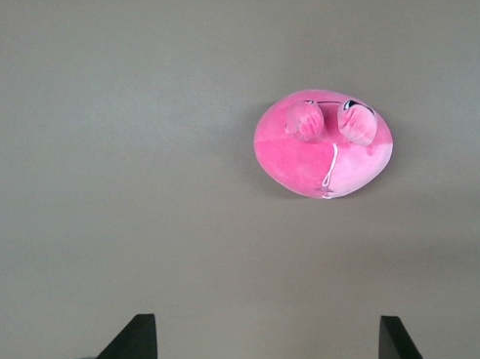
Calculate the end-effector-frame translation, excluding approach, that aligns the gripper with the pink toy. Measure in cm. Roughly is fine.

right by 5 centimeters / up by 10 centimeters

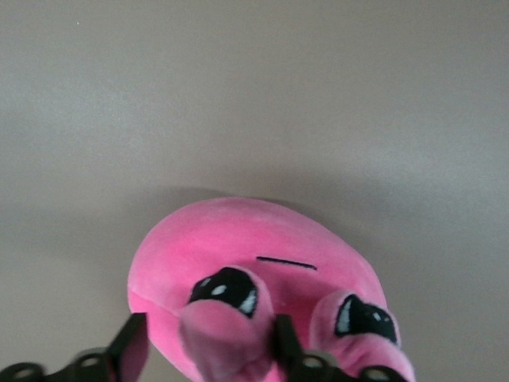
Calculate the end-effector-frame translation, excluding approach, that aligns the gripper with the pink toy. Measure in cm. Roughly is fine.

right by 1 centimeter / up by 2 centimeters

